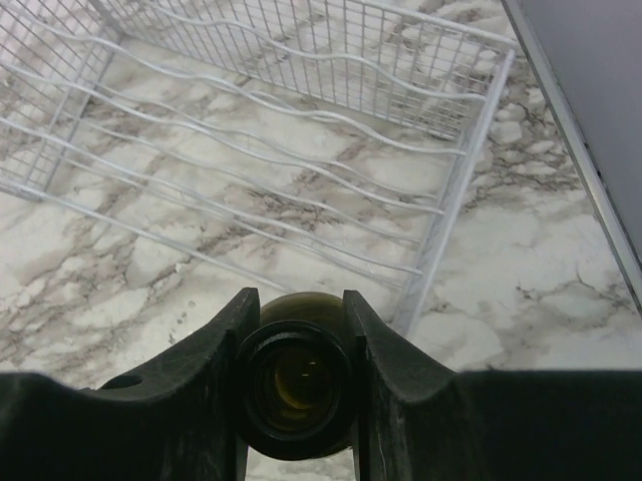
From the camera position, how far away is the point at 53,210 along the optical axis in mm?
423

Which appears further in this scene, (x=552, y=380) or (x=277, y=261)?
(x=277, y=261)

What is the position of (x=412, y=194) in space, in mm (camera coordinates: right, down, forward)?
(84, -42, 401)

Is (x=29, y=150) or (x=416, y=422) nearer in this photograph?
(x=416, y=422)

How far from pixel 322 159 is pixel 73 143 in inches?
9.94

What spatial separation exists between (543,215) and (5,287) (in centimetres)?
50.7

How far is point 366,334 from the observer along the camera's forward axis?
0.334 feet

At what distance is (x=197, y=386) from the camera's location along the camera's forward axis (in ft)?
0.246

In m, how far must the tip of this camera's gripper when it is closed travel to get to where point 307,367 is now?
0.041

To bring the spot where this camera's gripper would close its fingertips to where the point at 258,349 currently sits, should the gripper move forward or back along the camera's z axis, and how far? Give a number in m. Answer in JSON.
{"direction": "back", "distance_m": 0.043}

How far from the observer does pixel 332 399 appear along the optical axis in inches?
4.23

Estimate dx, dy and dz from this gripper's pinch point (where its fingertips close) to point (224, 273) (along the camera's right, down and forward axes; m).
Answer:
(-0.083, 0.010, 0.251)

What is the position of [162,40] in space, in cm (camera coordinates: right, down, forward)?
(-16.5, -20.7, 44.9)

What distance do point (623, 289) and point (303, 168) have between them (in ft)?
0.989

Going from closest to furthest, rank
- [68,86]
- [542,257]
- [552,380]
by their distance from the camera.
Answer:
[552,380]
[542,257]
[68,86]

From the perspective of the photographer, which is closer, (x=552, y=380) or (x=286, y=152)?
(x=552, y=380)

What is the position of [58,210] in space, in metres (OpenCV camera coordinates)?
(-0.257, -0.029, 0.423)

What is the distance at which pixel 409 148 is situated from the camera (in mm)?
405

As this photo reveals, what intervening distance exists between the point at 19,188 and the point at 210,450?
455mm

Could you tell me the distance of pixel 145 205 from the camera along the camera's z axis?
1.369 ft

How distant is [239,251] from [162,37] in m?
0.243

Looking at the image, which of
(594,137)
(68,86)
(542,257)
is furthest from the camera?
(68,86)

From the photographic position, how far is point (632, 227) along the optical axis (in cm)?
40.4

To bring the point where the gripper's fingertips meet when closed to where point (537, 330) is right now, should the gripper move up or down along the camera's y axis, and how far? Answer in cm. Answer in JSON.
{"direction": "down", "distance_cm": 5.7}

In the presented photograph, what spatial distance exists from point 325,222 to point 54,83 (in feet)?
1.046

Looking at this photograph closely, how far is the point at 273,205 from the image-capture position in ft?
1.340

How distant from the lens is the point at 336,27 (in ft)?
1.439
